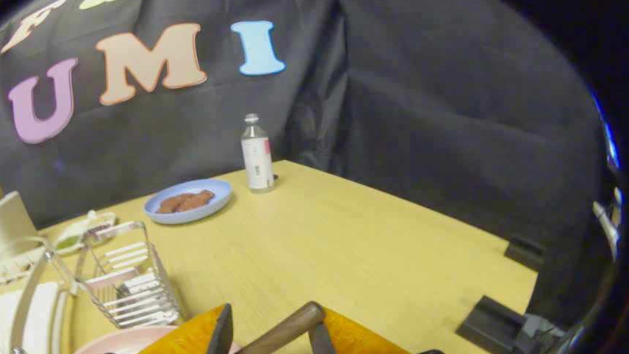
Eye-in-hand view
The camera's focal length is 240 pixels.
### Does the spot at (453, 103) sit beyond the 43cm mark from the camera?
Yes

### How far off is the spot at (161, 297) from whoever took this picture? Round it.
17cm

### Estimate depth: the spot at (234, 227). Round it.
40cm

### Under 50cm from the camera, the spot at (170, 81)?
No

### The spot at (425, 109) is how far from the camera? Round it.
87cm

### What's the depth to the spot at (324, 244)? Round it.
34cm

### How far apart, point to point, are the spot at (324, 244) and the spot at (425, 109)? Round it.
82cm

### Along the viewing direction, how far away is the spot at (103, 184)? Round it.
60cm

